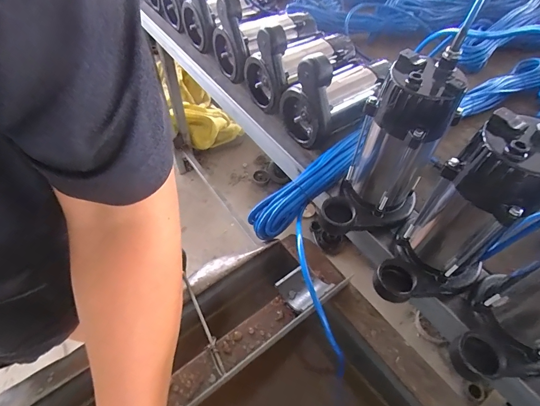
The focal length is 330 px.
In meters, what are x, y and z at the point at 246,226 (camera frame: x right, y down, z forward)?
(-0.096, 0.096, 1.288)

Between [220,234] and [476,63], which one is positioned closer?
[476,63]

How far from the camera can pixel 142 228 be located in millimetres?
224

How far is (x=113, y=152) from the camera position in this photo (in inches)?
7.75

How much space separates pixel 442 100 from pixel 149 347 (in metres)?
0.378

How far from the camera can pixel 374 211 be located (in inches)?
20.40

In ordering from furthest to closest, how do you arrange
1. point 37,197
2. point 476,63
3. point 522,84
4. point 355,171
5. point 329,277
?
point 476,63, point 522,84, point 355,171, point 329,277, point 37,197

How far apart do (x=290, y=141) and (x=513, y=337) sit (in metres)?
0.462

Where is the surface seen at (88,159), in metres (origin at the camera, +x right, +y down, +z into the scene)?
(-0.108, -0.025, 0.194)

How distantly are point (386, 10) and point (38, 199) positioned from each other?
918 millimetres

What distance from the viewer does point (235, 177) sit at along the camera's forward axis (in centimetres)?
164.6

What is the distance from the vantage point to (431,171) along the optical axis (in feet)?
2.028

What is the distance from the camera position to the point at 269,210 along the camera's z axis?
1.781ft

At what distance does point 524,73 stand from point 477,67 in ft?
0.377

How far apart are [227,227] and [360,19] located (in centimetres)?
93.3

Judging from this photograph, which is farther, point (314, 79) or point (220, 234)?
point (220, 234)

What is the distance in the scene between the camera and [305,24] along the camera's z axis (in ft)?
2.439

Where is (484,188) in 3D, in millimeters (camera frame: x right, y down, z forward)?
(219, -14, 335)

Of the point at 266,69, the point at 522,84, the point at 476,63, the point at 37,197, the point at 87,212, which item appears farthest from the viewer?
the point at 476,63

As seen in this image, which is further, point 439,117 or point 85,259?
point 439,117

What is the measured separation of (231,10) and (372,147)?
39.1 cm

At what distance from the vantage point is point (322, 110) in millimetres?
561

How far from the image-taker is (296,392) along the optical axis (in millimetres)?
547
